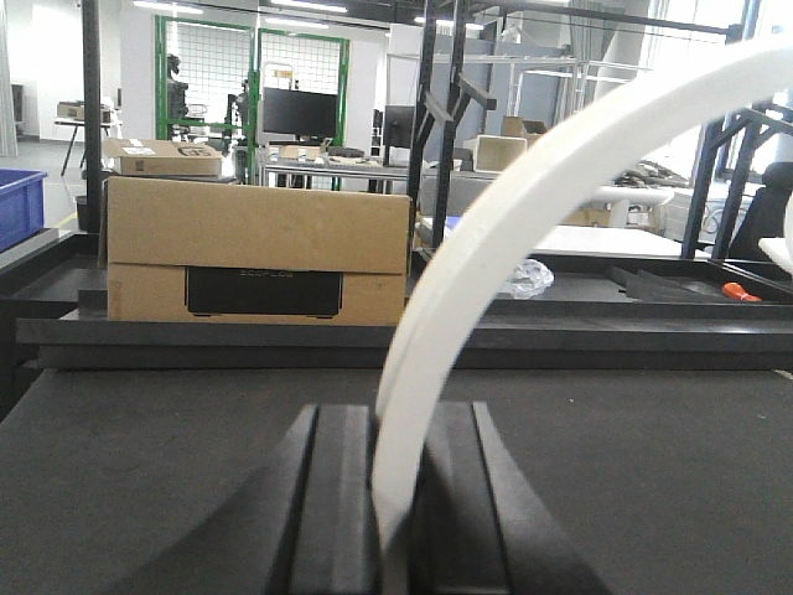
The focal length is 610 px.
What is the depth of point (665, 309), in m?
1.362
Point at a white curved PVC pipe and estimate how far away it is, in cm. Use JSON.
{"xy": [604, 139], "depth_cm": 7.7}
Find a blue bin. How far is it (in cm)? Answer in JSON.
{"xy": [20, 185], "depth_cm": 152.6}
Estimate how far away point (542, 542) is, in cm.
7.3
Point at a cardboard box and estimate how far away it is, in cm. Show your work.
Location: (205, 253)
Endpoints: (108, 248), (405, 255)
Apparent span = √((405 − 108)² + (255 − 248)²) = 297 px
Actual span ≈ 44.4 cm
Distance = focal length × actual span ÷ apparent span = 610 × 44.4 ÷ 297 = 91.2 cm
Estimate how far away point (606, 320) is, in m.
1.314
